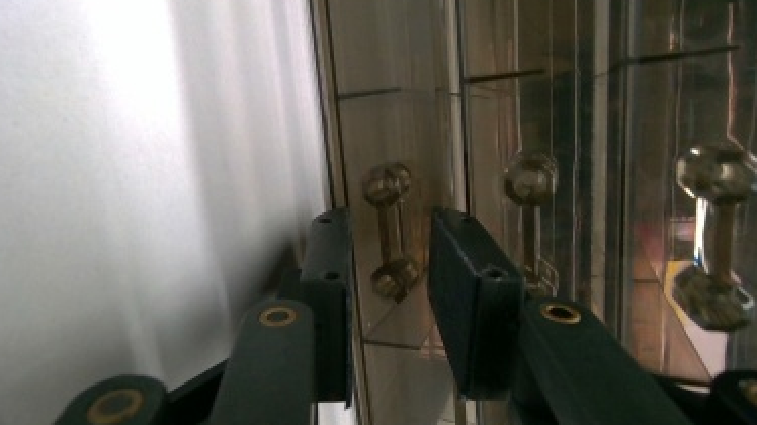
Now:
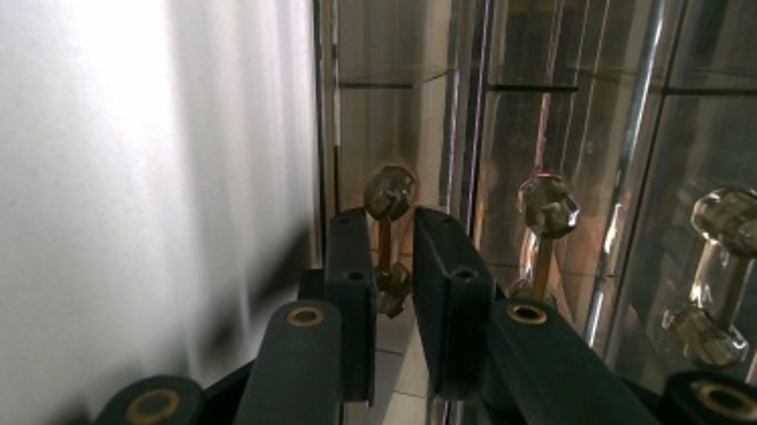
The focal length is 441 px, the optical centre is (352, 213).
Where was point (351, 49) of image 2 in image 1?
[347, 65]
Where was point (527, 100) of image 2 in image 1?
[499, 88]
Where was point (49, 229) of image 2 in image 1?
[75, 162]
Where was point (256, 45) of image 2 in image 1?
[255, 58]
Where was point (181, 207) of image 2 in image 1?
[185, 173]
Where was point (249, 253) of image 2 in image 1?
[253, 229]
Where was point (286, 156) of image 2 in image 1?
[290, 154]
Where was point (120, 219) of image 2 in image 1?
[131, 169]
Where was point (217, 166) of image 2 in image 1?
[219, 148]
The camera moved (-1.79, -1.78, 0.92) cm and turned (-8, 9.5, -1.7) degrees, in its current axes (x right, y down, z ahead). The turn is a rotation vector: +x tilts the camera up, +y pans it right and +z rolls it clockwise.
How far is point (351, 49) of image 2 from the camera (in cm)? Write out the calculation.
Same point in image 1: (347, 65)
Lens distortion: small
With the camera's turn undone = (347, 65) rotated by (8, -9.5, 1.7) degrees = (276, -12)
Disparity in x = 276 - 351 = -75 px
Pixels from centre = 276 - 352 = -76 px
Depth = (focal length · move right - pixels from centre · move ahead) / disparity = (441 · (-1.79) - (-76) · 0.92) / (-75) = (-789.39 - (-69.92)) / (-75) = -719.47 / (-75) = 9.6 cm
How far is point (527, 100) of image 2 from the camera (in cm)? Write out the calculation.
Same point in image 1: (499, 88)
Lens distortion: small
With the camera's turn undone = (499, 88) rotated by (8, -9.5, 1.7) degrees = (431, 29)
Disparity in x = 431 - 527 = -96 px
Pixels from centre = 431 - 352 = 79 px
Depth = (focal length · move right - pixels from centre · move ahead) / disparity = (441 · (-1.79) - 79 · 0.92) / (-96) = (-789.39 - 72.68) / (-96) = -862.07 / (-96) = 9.0 cm
